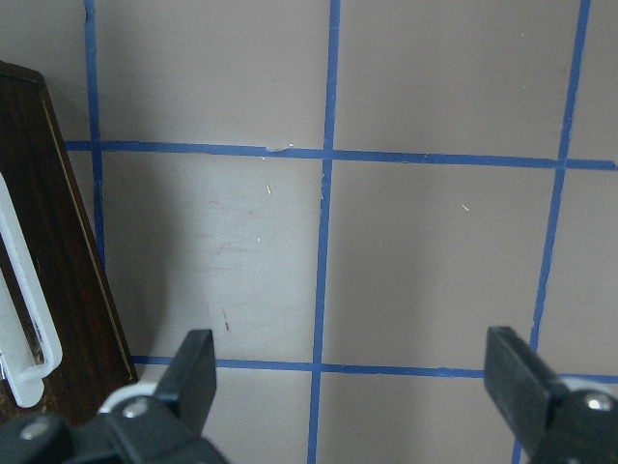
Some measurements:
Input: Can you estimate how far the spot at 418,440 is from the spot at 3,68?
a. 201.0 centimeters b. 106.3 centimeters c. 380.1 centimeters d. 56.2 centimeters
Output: d. 56.2 centimeters
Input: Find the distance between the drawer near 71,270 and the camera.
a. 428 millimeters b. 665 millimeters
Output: a. 428 millimeters
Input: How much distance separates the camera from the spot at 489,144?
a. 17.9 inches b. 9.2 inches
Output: a. 17.9 inches
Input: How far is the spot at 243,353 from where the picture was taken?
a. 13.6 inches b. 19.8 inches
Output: b. 19.8 inches
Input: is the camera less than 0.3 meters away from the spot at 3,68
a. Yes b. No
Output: b. No
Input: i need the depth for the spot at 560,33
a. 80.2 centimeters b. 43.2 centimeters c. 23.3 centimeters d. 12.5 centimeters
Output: b. 43.2 centimeters
